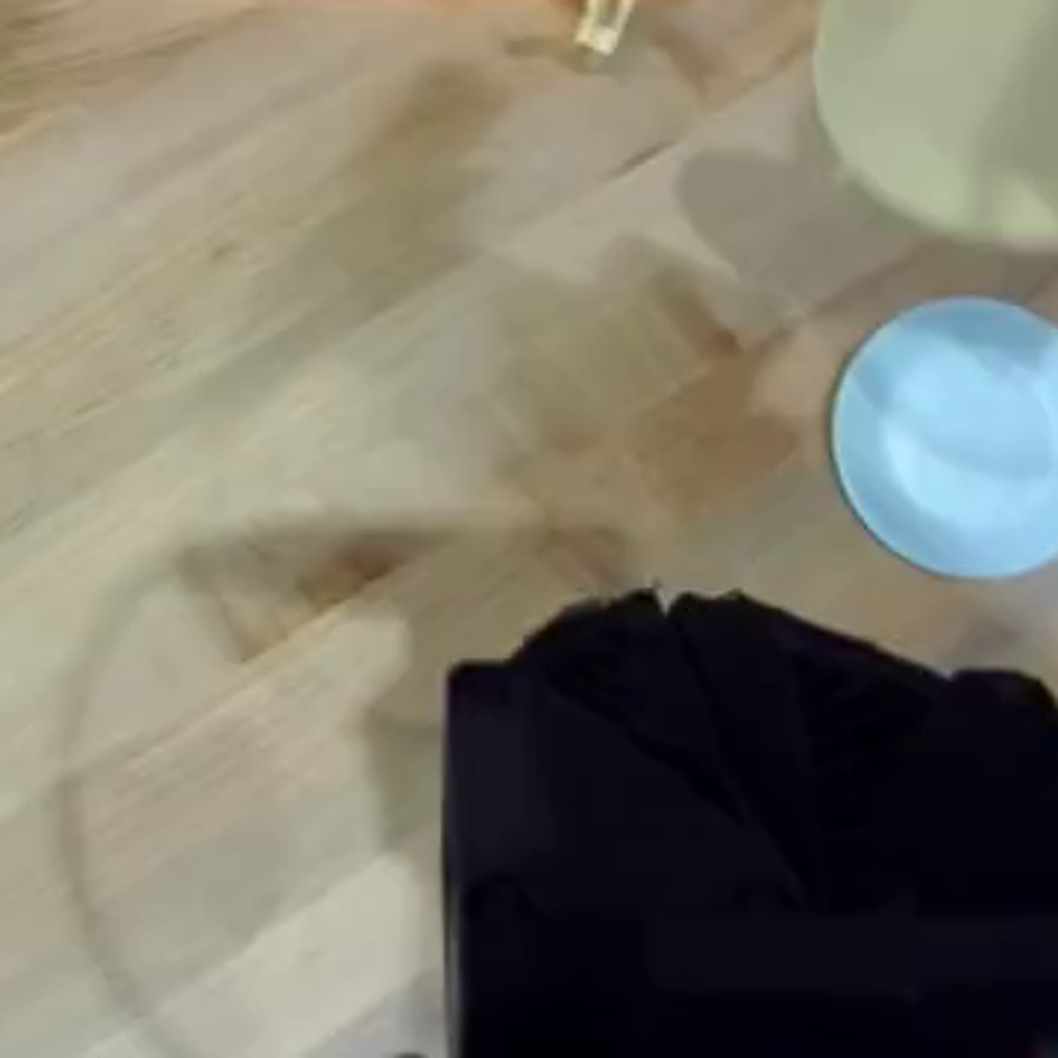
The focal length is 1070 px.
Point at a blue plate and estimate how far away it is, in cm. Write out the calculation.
Pixel: (974, 430)
Edge pixels: (974, 298), (974, 577)
Size in the image = 577 - 298 = 279 px
Physical size: about 11.3 cm
Distance from the camera = focal length * physical size / size in the image = 1070 * 11.3 / 279 = 43.3 cm
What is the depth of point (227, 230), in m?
0.432
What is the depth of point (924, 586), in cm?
42.9
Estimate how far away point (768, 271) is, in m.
0.440
